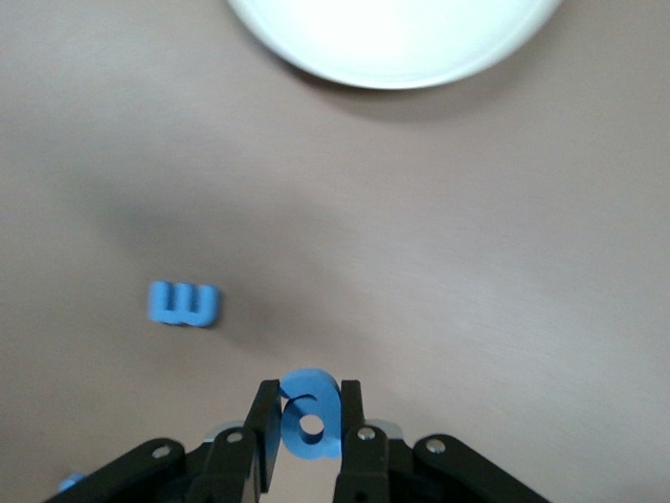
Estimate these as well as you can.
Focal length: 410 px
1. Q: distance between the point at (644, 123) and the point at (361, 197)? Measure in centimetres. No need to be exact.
17 centimetres.
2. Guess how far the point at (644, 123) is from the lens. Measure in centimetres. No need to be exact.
24 centimetres.
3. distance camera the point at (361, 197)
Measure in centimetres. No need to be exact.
24 centimetres.
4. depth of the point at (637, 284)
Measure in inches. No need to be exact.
9 inches.
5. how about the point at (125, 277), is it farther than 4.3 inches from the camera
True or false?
True.
